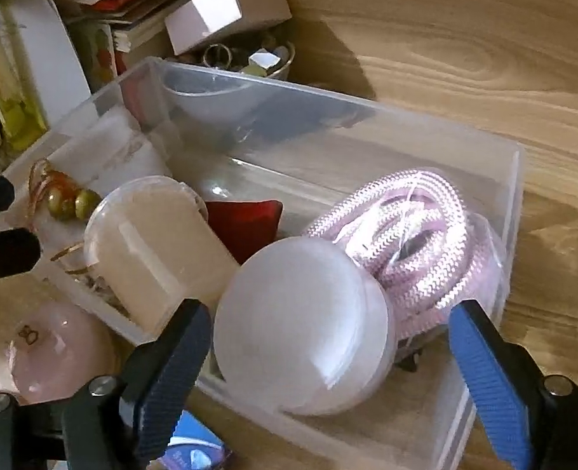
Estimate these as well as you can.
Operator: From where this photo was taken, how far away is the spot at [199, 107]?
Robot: ~0.268m
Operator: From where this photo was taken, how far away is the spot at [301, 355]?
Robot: ~0.121m
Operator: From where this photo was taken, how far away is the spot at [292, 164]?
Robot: ~0.267m
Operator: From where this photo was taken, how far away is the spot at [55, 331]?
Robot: ~0.163m
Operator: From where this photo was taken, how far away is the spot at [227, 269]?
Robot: ~0.161m
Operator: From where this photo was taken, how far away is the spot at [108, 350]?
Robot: ~0.179m
